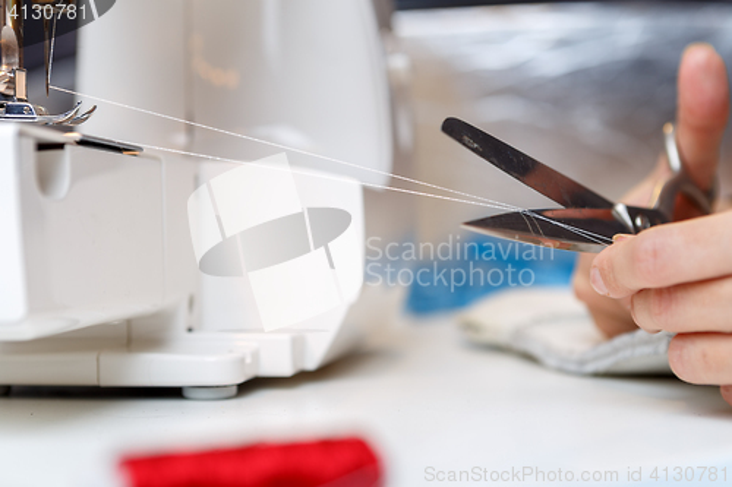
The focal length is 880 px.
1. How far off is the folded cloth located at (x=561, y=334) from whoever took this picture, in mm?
approximately 425 mm
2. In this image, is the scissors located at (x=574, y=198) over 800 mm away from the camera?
nope
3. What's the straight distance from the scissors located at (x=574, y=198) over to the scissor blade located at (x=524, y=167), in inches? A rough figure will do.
approximately 1 in
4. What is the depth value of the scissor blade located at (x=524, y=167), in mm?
approximately 325 mm
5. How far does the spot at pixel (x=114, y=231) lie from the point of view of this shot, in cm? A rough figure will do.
approximately 32 cm
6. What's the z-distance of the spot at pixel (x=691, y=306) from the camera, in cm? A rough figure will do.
approximately 30 cm
